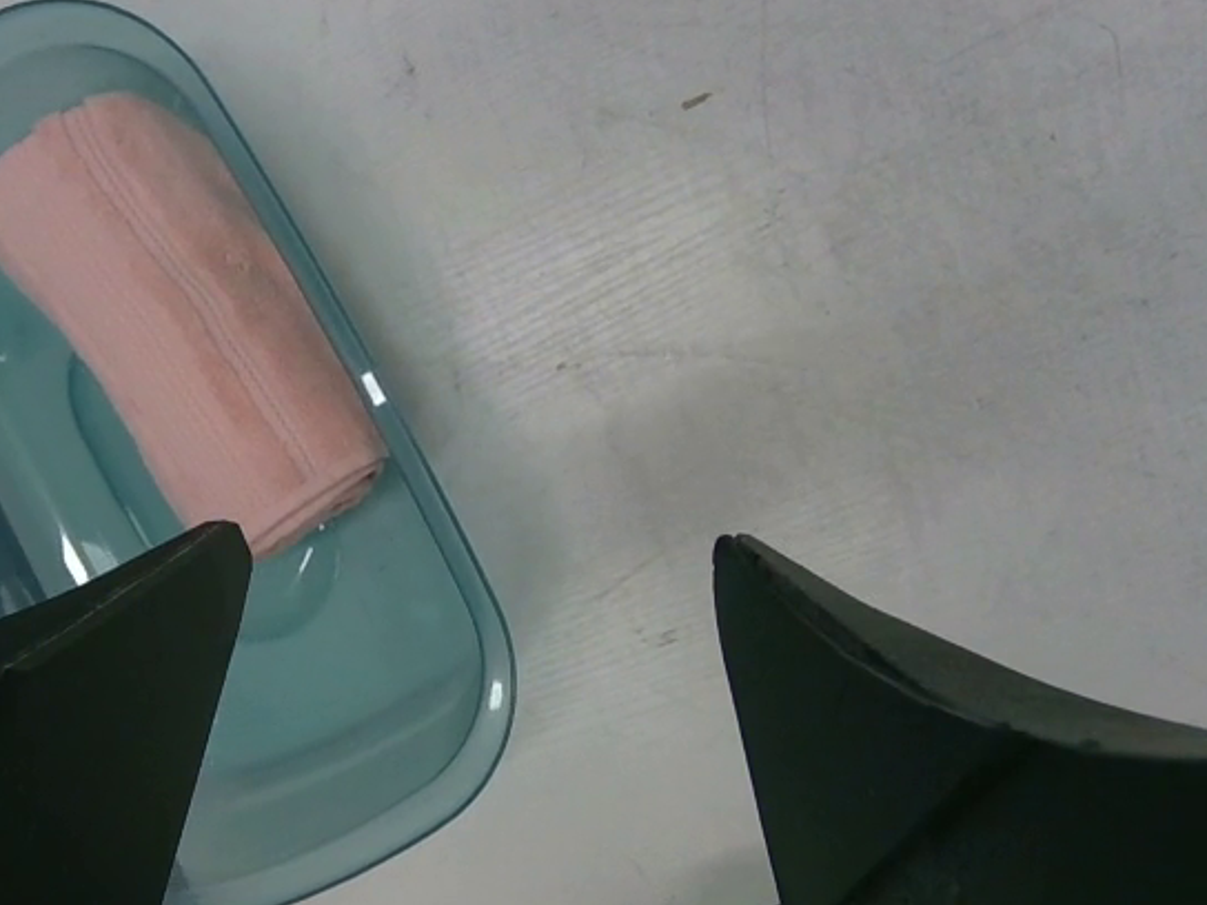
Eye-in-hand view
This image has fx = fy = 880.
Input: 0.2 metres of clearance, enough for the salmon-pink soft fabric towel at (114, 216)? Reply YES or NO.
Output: YES
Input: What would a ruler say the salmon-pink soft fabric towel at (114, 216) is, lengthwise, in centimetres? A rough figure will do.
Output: 19 centimetres.
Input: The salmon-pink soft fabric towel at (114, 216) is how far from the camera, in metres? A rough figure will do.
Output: Depth: 0.33 metres.
